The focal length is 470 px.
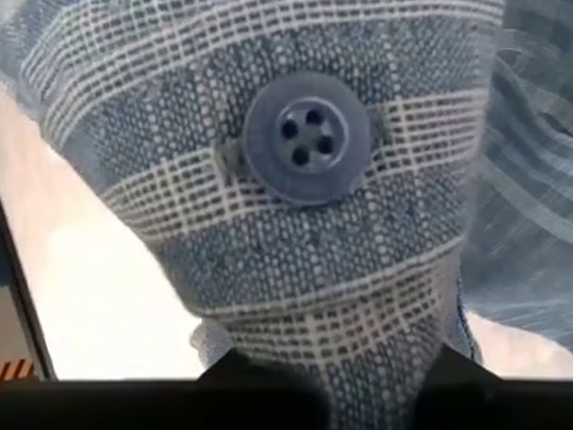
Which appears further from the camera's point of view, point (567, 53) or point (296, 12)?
point (567, 53)

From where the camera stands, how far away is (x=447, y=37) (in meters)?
0.074

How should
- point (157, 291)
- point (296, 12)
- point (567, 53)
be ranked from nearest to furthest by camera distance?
point (296, 12), point (567, 53), point (157, 291)

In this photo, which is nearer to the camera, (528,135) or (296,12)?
(296,12)

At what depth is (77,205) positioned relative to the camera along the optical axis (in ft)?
1.014

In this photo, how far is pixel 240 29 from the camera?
70mm

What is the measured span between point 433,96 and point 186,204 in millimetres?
42

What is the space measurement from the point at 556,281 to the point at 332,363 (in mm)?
206

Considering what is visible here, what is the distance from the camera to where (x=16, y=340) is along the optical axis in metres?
1.585

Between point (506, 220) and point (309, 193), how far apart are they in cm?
19.6

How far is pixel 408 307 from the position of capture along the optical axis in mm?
74

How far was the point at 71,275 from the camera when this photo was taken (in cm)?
32.0

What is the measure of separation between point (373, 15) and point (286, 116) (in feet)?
0.068

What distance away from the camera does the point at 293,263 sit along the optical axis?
72 millimetres

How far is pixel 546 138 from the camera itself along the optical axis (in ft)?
0.726

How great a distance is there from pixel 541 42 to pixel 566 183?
66 mm

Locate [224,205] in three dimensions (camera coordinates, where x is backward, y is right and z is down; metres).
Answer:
(-0.072, -0.010, -0.001)

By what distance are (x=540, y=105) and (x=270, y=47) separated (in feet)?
0.630

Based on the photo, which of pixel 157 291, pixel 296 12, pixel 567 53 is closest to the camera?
pixel 296 12

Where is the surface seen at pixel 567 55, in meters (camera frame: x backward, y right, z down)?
(-0.209, 0.125, -0.070)

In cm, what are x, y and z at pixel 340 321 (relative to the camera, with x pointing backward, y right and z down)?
(-7.2, 0.8, 1.6)

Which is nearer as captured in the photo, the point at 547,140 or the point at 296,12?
the point at 296,12

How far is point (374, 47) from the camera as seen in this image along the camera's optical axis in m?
0.071
